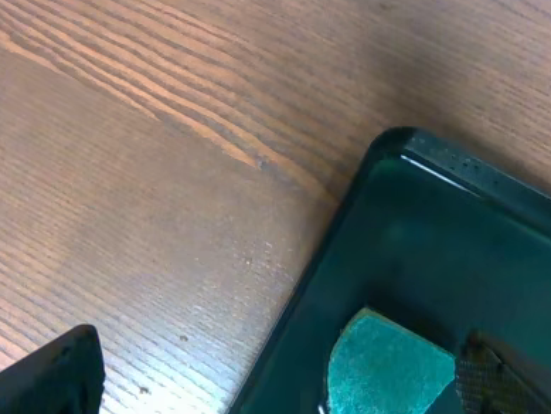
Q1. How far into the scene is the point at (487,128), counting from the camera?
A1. 31.7cm

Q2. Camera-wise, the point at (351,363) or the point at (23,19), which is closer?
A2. the point at (351,363)

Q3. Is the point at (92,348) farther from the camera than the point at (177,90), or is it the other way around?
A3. the point at (177,90)

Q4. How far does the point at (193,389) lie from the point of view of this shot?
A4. 28.6cm

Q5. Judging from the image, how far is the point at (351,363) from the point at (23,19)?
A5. 33.0cm

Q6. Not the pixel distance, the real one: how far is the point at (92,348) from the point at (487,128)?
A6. 30.1cm

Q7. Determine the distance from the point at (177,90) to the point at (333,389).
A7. 21.9cm

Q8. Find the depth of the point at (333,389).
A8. 26.1cm

